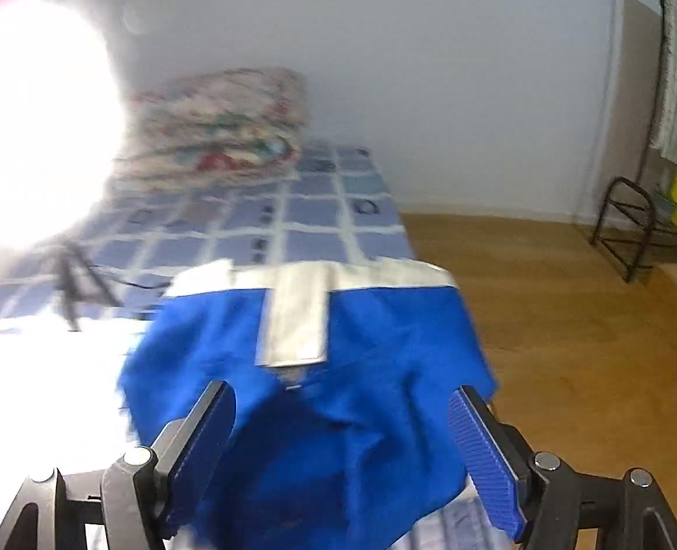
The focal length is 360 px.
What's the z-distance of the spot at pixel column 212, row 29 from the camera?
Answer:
1.135 m from the camera.
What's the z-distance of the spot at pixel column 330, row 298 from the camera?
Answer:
0.390 m from the camera.
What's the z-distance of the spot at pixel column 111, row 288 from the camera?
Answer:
0.596 m from the camera.
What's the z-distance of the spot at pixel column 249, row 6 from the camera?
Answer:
1.103 m from the camera.
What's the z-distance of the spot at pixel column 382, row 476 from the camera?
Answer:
0.256 m from the camera.
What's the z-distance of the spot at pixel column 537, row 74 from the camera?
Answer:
1.307 m from the camera.
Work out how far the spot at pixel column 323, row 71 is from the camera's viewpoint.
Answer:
That's 1.298 m.
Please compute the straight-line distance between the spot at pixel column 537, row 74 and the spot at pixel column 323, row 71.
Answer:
Approximately 0.987 m.
